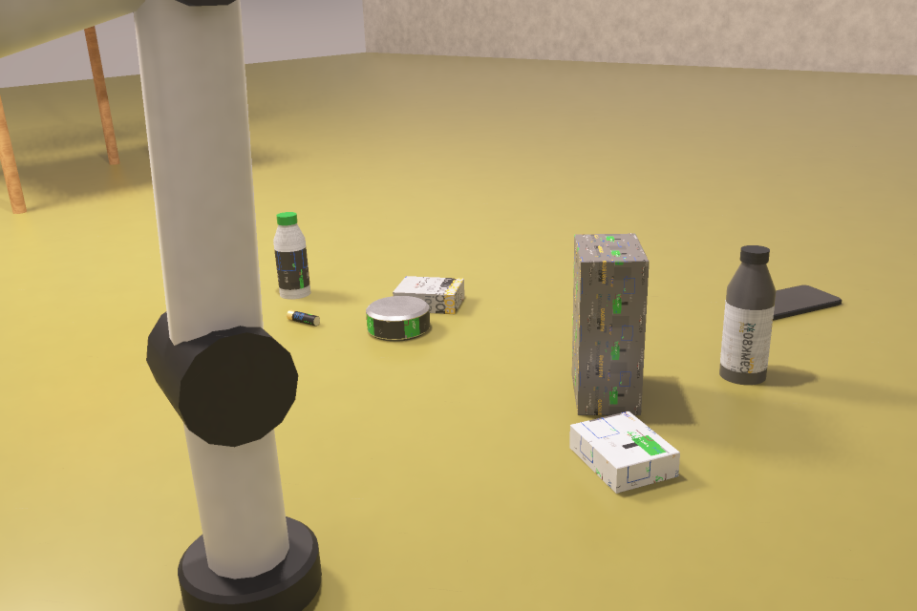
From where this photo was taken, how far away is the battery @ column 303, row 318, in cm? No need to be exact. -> Roughly 114 centimetres.
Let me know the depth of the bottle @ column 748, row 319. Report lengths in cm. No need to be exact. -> It's 90 centimetres away.
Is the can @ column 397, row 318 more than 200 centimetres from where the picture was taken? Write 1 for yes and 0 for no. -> 0
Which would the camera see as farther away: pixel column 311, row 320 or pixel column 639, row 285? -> Pixel column 311, row 320 is the more distant one.
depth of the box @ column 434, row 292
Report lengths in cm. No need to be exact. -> I'd estimate 116 centimetres.
